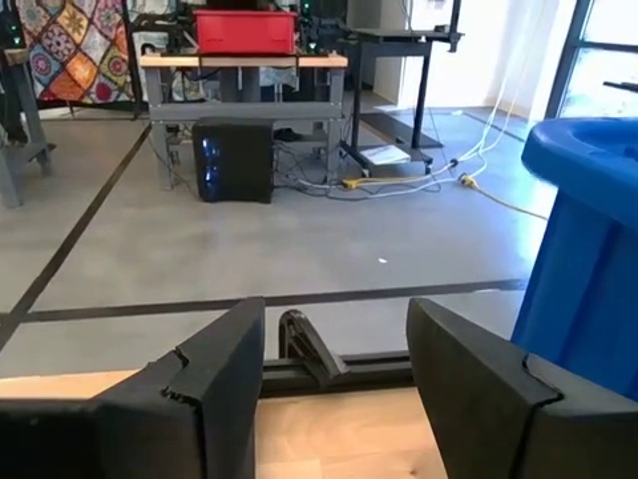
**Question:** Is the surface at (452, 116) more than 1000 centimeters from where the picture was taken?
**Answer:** No.

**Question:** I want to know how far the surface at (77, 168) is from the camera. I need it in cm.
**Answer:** I'd say 309.9 centimeters.

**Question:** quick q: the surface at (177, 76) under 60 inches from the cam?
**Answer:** No.

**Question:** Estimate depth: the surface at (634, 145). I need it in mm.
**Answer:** I'd estimate 210 millimeters.

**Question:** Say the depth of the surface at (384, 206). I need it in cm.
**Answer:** The depth is 270.5 centimeters.

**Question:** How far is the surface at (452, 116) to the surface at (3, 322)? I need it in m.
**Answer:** About 4.708 meters apart.

